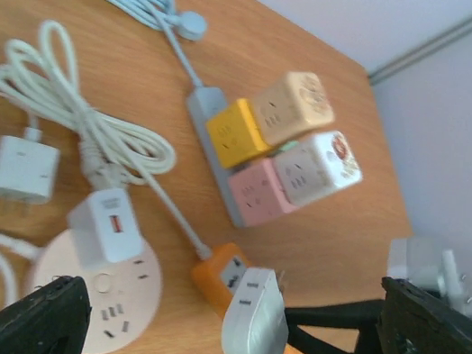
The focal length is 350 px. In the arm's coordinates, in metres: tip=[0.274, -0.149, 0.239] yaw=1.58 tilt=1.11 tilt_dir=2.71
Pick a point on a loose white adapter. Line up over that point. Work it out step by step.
Loose white adapter: pixel (20, 170)
Spot straight below the gripper: (21, 331)
Error right in the picture ≈ -0.037 m
Error up in the picture ≈ 0.107 m
Picture right, in the arm's axes = (cos(yaw), sin(yaw)) = (cos(1.58), sin(1.58)) = (-0.009, 1.000)
Picture up, in the arm's axes = (-sin(yaw), cos(yaw)) = (-1.000, -0.009)
Move = error right × picture right + error up × picture up = -0.037 × (-0.009, 1.000) + 0.107 × (-1.000, -0.009) = (-0.107, -0.038) m
Target = tip + move = (0.274, -0.149) + (-0.107, -0.038) = (0.167, -0.187) m
Distance to move = √((-0.107)² + (-0.038)²) = 0.114 m
Already lined up (within 0.02 m)? 0.114 ≥ 0.02, so no
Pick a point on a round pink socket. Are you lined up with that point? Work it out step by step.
Round pink socket: pixel (131, 294)
Spot straight below the gripper: (21, 331)
Error right in the picture ≈ 0.066 m
Error up in the picture ≈ 0.031 m
Picture right, in the arm's axes = (cos(yaw), sin(yaw)) = (cos(1.58), sin(1.58)) = (-0.009, 1.000)
Picture up, in the arm's axes = (-sin(yaw), cos(yaw)) = (-1.000, -0.009)
Move = error right × picture right + error up × picture up = 0.066 × (-0.009, 1.000) + 0.031 × (-1.000, -0.009) = (-0.032, 0.066) m
Target = tip + move = (0.274, -0.149) + (-0.032, 0.066) = (0.242, -0.083) m
Distance to move = √((-0.032)² + 0.066²) = 0.073 m
Lined up (within 0.02 m)? 0.073 ≥ 0.02, so no
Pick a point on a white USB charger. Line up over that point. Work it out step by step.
White USB charger: pixel (106, 225)
Spot straight below the gripper: (21, 331)
Error right in the picture ≈ 0.018 m
Error up in the picture ≈ 0.064 m
Picture right, in the arm's axes = (cos(yaw), sin(yaw)) = (cos(1.58), sin(1.58)) = (-0.009, 1.000)
Picture up, in the arm's axes = (-sin(yaw), cos(yaw)) = (-1.000, -0.009)
Move = error right × picture right + error up × picture up = 0.018 × (-0.009, 1.000) + 0.064 × (-1.000, -0.009) = (-0.064, 0.017) m
Target = tip + move = (0.274, -0.149) + (-0.064, 0.017) = (0.210, -0.132) m
Distance to move = √((-0.064)² + 0.017²) = 0.066 m
Already lined up (within 0.02 m)? 0.066 ≥ 0.02, so no
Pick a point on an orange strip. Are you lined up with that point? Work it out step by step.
Orange strip: pixel (223, 275)
Spot straight below the gripper: (21, 331)
Error right in the picture ≈ 0.158 m
Error up in the picture ≈ 0.060 m
Picture right, in the arm's axes = (cos(yaw), sin(yaw)) = (cos(1.58), sin(1.58)) = (-0.009, 1.000)
Picture up, in the arm's axes = (-sin(yaw), cos(yaw)) = (-1.000, -0.009)
Move = error right × picture right + error up × picture up = 0.158 × (-0.009, 1.000) + 0.060 × (-1.000, -0.009) = (-0.061, 0.157) m
Target = tip + move = (0.274, -0.149) + (-0.061, 0.157) = (0.213, 0.008) m
Distance to move = √((-0.061)² + 0.157²) = 0.168 m
Lined up (within 0.02 m)? 0.168 ≥ 0.02, so no
